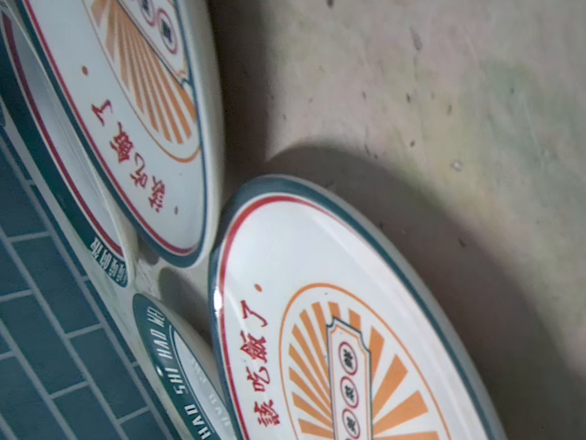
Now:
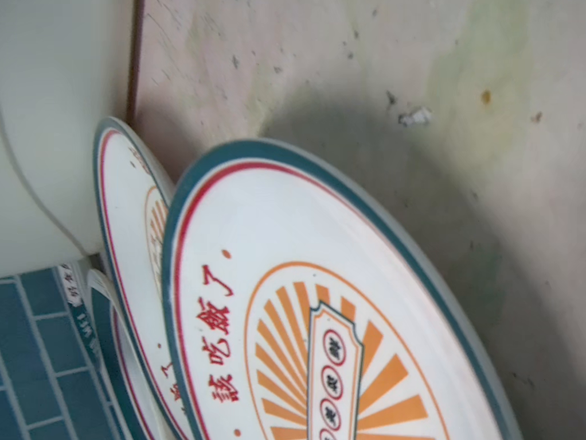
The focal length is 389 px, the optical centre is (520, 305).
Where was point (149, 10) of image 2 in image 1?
out of view
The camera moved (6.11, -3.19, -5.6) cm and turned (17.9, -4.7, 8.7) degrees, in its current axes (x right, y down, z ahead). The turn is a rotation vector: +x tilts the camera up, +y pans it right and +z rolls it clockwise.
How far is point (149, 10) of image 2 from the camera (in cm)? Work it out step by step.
Same point in image 1: out of view, so can't triangulate
Estimated depth ≈ 17.6 cm
